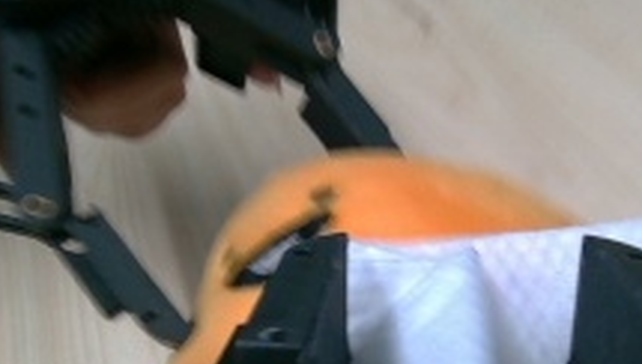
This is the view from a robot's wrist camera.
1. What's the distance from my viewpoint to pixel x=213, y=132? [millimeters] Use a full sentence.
The distance between the lens and pixel x=213, y=132 is 336 mm.
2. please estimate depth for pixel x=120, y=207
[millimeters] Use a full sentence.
Seen from the camera, pixel x=120, y=207 lies at a depth of 311 mm.
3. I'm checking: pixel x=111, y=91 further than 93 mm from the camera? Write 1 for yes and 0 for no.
1
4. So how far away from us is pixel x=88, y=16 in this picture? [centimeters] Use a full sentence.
Measured from the camera, pixel x=88, y=16 is 17.6 cm away.
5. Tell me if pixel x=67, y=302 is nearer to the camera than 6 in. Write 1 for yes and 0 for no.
0
